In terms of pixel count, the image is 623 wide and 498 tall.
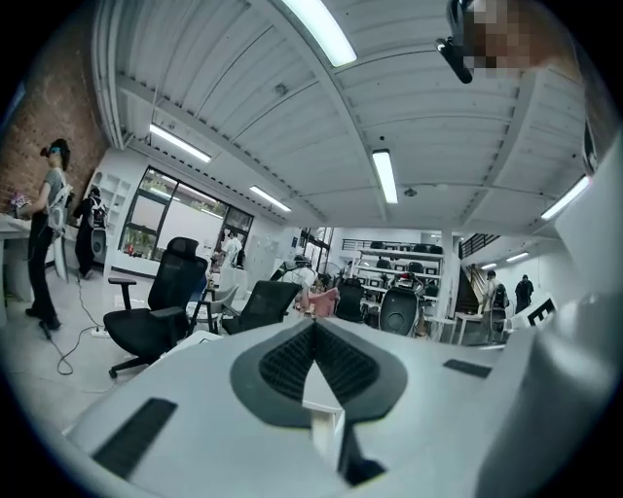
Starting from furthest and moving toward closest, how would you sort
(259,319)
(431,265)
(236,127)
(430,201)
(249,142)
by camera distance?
(431,265) → (430,201) → (249,142) → (236,127) → (259,319)

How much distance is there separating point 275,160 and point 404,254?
3.170 m

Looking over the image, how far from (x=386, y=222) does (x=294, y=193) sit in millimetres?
2417

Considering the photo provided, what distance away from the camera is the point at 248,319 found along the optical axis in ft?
3.432

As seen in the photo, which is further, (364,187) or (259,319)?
(364,187)

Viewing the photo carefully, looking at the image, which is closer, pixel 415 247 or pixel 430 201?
pixel 430 201

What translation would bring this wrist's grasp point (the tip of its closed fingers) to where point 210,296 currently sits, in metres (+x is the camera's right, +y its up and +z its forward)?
(-1.224, -0.533, 1.392)

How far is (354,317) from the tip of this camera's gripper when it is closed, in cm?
292.8

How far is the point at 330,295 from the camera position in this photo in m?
2.708

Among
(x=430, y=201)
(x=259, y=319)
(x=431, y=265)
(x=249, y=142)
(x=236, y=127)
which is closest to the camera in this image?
(x=259, y=319)

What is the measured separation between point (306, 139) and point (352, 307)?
3.026 meters

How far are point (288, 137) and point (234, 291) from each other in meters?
2.149

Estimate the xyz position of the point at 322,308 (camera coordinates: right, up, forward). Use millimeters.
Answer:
(191, -1172, 2658)

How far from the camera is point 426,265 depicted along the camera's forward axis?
277.8cm

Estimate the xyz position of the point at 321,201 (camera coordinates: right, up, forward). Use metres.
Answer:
(0.231, 1.157, 3.624)

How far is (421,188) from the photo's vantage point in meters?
2.115

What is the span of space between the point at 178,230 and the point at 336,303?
3985mm

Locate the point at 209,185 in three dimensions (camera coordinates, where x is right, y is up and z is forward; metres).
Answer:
(-2.622, 1.587, 3.135)

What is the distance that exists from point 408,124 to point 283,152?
6.062ft

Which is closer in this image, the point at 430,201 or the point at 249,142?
the point at 249,142

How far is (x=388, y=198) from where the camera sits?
7.254 ft

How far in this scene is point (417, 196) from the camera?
93.71 inches

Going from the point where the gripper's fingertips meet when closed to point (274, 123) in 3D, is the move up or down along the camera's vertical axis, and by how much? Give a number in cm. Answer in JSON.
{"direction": "up", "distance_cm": 173.6}

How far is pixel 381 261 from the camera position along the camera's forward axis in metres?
3.159

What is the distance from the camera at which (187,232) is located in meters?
2.906

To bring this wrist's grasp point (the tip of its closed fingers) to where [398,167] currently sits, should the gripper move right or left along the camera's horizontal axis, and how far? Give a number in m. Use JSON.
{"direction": "right", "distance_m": 1.295}

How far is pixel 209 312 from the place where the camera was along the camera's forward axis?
1.070 m
